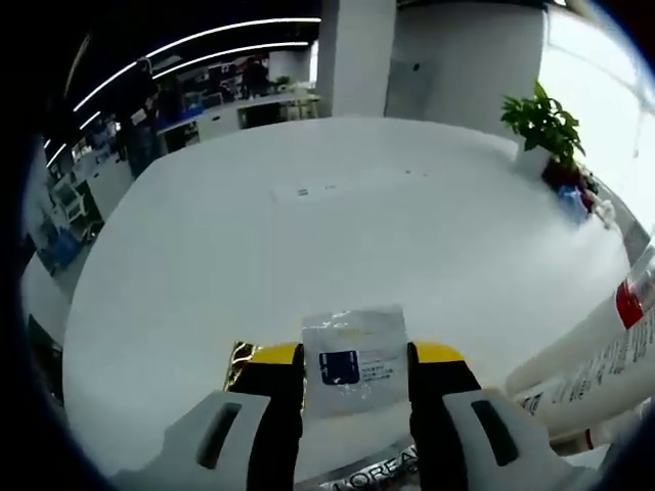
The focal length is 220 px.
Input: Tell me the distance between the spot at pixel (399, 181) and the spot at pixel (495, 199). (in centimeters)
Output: approx 20.3 cm
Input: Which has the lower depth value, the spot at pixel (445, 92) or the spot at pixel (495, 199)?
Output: The spot at pixel (495, 199) is the nearer one.
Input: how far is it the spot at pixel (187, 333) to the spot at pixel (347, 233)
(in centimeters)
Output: approx 19.5 cm
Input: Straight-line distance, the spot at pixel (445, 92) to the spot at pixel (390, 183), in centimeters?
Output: Approximately 251.9 cm.
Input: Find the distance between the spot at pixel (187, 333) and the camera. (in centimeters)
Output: About 14.2 cm from the camera.
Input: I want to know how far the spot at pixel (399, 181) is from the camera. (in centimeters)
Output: Roughly 34.5 cm.
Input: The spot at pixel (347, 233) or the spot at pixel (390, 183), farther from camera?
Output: Looks like the spot at pixel (390, 183).
